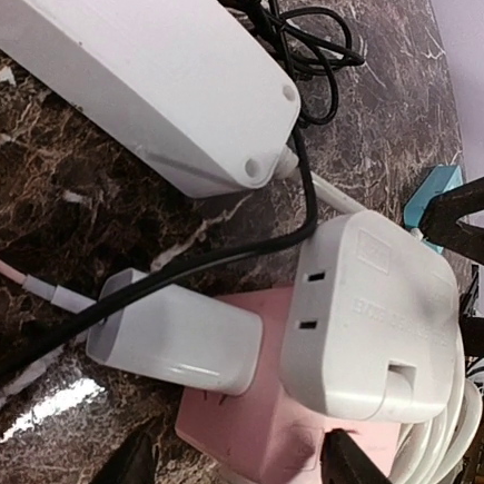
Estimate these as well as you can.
Would you say the pink socket block at <267, 437> is less than 0.02 metres from the gripper's fingertips? Write 1 for yes and 0 for no.
1

